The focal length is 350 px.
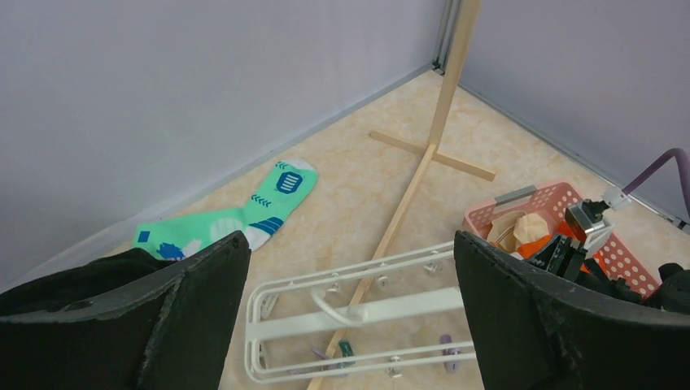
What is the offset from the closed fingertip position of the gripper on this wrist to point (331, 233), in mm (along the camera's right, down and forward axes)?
(-35, 51, 489)

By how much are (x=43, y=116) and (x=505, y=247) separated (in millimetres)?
717

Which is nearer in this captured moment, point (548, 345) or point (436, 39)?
point (548, 345)

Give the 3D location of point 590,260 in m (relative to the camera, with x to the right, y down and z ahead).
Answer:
(0.276, 0.075, 0.401)

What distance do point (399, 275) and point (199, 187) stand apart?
0.42m

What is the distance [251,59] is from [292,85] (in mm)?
112

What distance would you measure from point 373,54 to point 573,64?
1.370 feet

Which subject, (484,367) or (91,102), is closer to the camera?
(484,367)

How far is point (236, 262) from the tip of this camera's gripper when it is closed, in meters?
0.05

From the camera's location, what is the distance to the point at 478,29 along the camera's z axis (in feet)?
2.75

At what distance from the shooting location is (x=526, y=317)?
8.8 cm

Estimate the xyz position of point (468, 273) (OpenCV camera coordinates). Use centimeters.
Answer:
(4.4, 2.9, 13.0)

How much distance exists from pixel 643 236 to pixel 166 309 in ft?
2.64

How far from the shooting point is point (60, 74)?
1.440ft

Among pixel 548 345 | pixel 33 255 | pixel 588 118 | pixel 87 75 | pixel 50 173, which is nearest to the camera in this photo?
pixel 548 345

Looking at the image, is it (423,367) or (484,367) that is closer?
(484,367)

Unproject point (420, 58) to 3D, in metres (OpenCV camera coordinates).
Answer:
(0.182, -0.360, 0.919)

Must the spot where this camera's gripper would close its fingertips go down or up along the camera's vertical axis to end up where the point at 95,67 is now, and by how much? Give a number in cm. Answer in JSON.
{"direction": "up", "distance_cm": 18.8}

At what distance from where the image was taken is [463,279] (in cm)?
13.6

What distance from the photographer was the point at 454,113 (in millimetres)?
824

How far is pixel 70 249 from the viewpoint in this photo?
60.5 centimetres

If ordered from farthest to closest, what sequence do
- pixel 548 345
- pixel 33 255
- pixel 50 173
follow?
pixel 33 255
pixel 50 173
pixel 548 345

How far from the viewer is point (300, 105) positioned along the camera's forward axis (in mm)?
745

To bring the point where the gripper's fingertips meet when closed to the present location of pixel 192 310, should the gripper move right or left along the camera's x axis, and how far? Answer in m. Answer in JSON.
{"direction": "left", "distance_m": 0.044}

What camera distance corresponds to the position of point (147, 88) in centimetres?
51.8

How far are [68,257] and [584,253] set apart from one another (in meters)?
0.77

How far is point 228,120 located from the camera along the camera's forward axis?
0.65m
